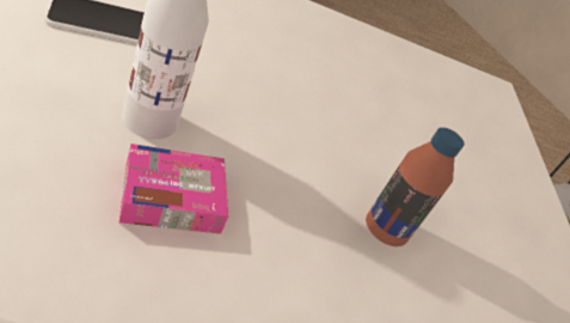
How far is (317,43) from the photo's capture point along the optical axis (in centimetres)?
87.2

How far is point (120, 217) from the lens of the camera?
0.49 meters

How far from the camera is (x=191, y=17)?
492 mm

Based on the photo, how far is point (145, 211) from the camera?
48.2 cm

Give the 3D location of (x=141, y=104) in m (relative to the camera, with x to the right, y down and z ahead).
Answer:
(-0.146, -0.058, 0.551)

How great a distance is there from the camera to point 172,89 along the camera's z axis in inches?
21.27

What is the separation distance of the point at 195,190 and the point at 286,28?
0.45m

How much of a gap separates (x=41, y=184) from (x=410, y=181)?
0.34 meters

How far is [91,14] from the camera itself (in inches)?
27.25

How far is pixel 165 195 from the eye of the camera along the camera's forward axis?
0.49 metres

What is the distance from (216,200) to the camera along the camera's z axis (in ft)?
1.68

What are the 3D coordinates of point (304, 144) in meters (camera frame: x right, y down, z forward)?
(0.024, -0.022, 0.665)

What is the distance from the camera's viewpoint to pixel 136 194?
484 mm

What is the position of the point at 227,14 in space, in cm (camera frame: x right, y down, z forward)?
(-9.0, -23.0, 83.6)

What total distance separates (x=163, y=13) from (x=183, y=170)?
0.15 meters

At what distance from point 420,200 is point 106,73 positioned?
15.06 inches

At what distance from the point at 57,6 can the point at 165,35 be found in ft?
0.87
